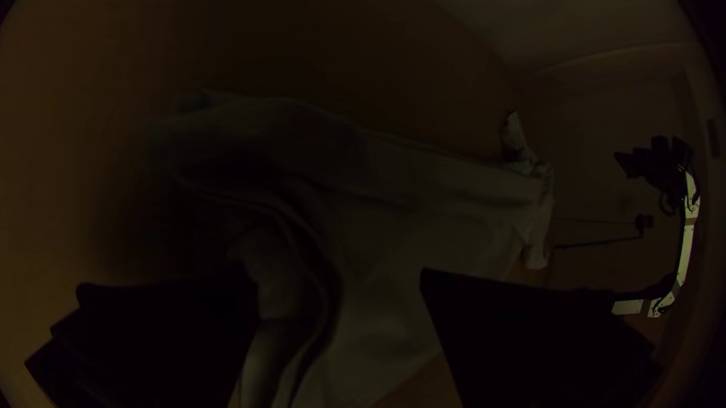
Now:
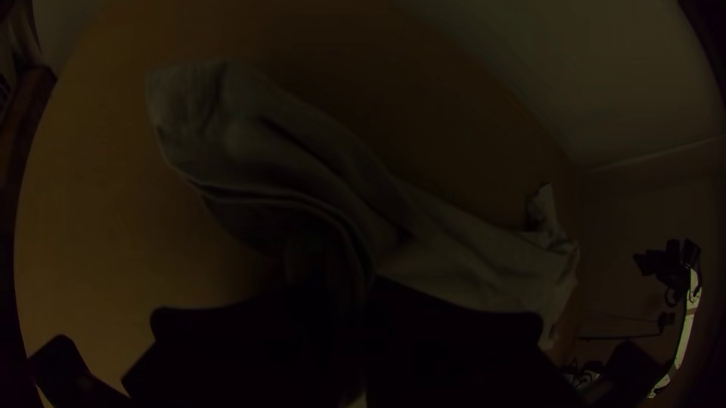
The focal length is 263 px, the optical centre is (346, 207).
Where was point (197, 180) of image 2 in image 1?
moved
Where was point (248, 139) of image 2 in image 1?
moved
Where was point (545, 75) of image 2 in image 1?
out of view
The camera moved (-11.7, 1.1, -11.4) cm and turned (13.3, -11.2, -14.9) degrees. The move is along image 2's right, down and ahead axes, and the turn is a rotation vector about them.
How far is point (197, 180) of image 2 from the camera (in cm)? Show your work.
Same point in image 1: it moved, so can't triangulate
Depth ≈ 11.1 cm
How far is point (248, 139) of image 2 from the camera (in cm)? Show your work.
Same point in image 1: it moved, so can't triangulate
Depth ≈ 11.1 cm
